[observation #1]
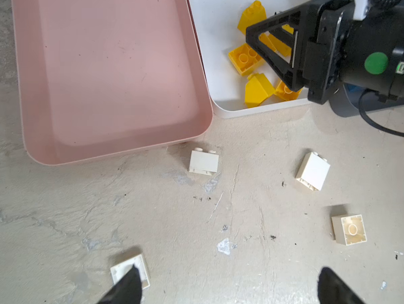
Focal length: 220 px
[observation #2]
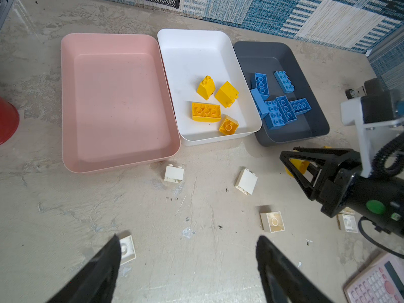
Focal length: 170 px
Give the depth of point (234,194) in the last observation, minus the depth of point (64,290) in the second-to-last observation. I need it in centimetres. 9.9 cm.
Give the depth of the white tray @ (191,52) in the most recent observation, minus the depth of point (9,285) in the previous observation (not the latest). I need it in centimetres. 18.7 cm.
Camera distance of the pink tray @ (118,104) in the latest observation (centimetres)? Approx. 32.9 cm.
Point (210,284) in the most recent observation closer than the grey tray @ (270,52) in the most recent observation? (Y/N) Y.
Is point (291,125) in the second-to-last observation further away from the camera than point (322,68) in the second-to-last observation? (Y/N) Y.
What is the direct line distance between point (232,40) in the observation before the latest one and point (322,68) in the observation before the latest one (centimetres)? Approx. 19.1 cm.
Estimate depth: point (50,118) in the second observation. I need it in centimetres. Approx. 28.5 cm.
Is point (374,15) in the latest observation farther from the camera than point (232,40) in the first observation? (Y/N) Y.
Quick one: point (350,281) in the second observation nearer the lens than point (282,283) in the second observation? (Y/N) N.
